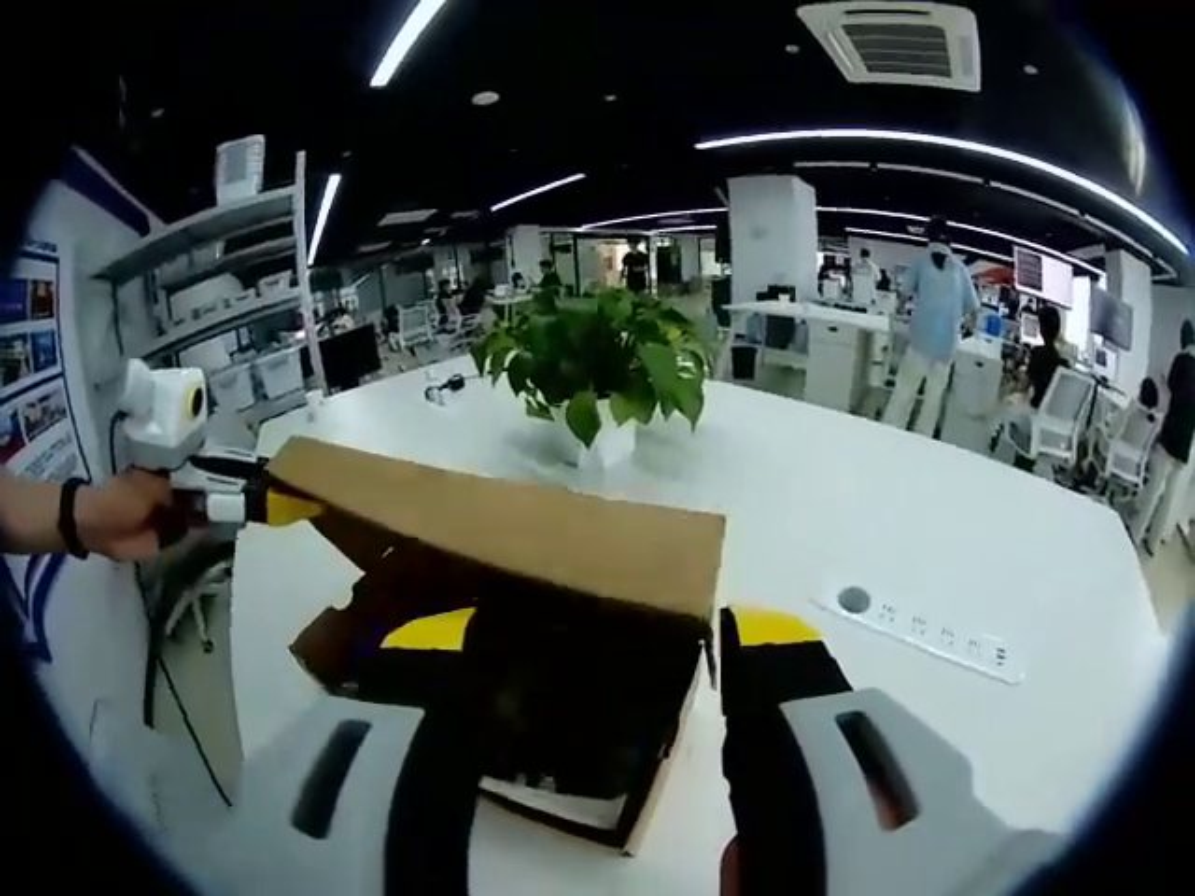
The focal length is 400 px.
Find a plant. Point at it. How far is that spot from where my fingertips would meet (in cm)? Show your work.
Where the fingertips would meet: pixel (632, 602), depth: about 12.8 cm
Plant: pixel (620, 346), depth: about 52.9 cm
Forward = object depth - fingertip depth = 52.9 - 12.8 = 40.1 cm
Right of the fingertips: about 1.8 cm
Down from the fingertips: about -18.6 cm
Total distance = sqrt(forward^2 + right^2 + down^2) = sqrt(40.1^2 + 1.8^2 + (-18.6)^2) = 44.2 cm
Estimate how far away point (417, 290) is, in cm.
564.1
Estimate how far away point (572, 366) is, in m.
0.533
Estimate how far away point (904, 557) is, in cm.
38.2
